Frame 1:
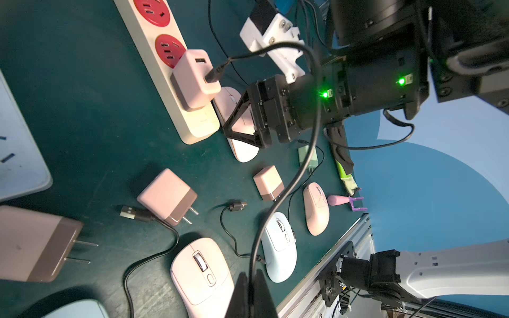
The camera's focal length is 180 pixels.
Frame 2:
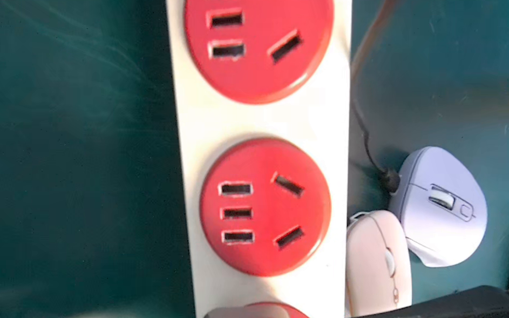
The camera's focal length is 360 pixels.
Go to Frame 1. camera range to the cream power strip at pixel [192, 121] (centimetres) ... 20.6
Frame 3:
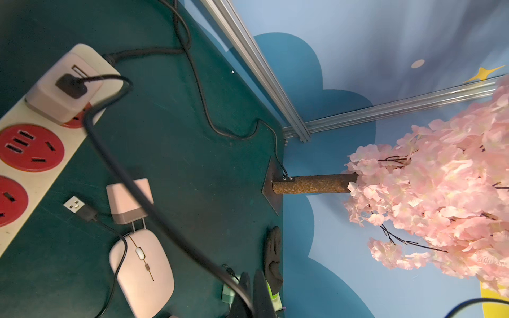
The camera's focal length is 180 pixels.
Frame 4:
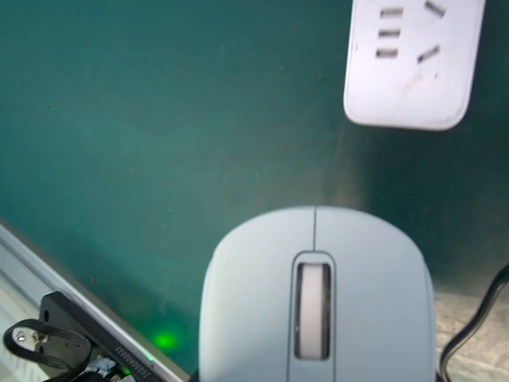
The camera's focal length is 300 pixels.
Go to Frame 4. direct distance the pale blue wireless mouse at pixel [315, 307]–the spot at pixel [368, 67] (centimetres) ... 10.5
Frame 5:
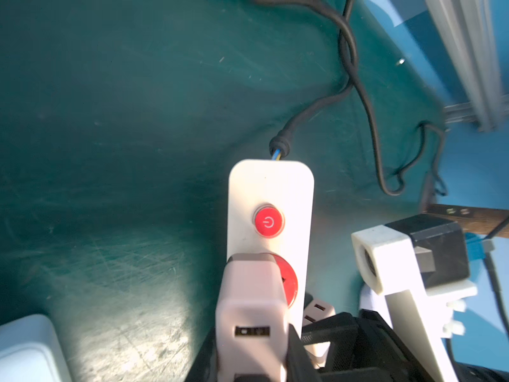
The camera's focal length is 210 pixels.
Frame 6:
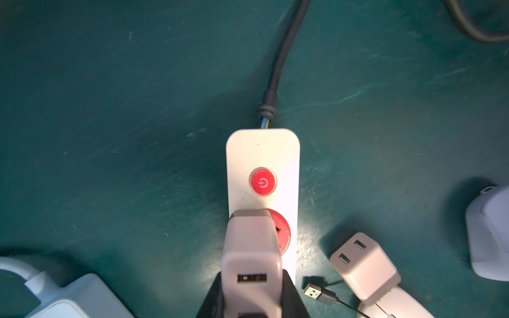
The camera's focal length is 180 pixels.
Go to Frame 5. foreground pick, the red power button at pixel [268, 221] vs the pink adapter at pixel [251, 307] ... pink adapter
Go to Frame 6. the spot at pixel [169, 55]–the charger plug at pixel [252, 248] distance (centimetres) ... 12.4
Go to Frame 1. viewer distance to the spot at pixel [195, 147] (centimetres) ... 23.5
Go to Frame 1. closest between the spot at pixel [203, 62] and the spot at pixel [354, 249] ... spot at pixel [203, 62]
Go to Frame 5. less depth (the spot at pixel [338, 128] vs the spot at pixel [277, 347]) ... spot at pixel [277, 347]
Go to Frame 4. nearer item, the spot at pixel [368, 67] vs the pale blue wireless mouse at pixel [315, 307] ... pale blue wireless mouse at pixel [315, 307]
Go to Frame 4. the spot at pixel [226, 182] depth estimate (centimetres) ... 18.2
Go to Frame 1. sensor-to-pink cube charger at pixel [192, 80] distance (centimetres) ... 16.9
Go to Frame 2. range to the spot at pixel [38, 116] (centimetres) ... 9.9
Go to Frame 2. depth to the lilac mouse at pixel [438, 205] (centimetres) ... 22.2
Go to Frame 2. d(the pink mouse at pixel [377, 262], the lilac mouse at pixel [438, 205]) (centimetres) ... 6.7
